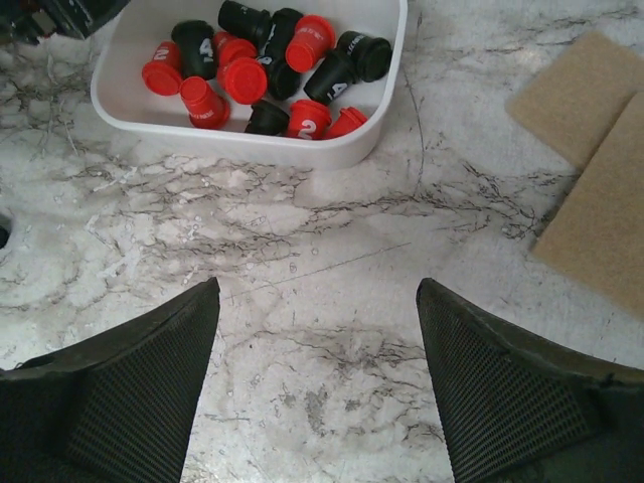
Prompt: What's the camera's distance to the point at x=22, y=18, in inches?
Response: 7.4

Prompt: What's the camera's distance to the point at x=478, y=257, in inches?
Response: 11.6

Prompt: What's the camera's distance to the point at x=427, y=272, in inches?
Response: 11.8

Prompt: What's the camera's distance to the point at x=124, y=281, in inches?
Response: 13.3

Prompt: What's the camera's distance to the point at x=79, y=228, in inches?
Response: 14.2

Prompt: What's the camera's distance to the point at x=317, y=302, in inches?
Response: 12.1

